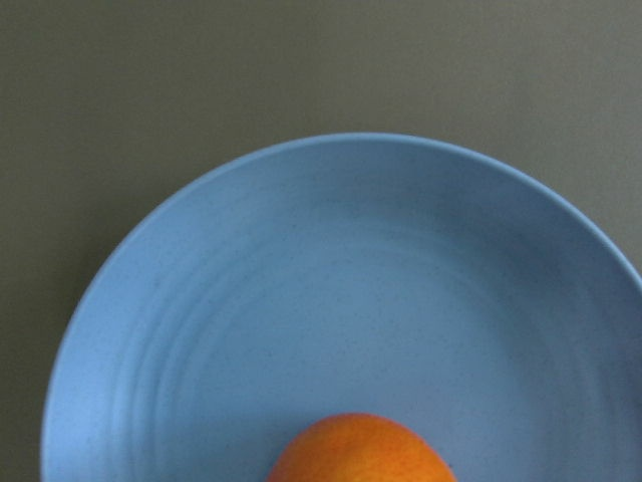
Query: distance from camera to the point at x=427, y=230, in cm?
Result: 17.9cm
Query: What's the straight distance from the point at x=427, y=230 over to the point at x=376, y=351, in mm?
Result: 51mm
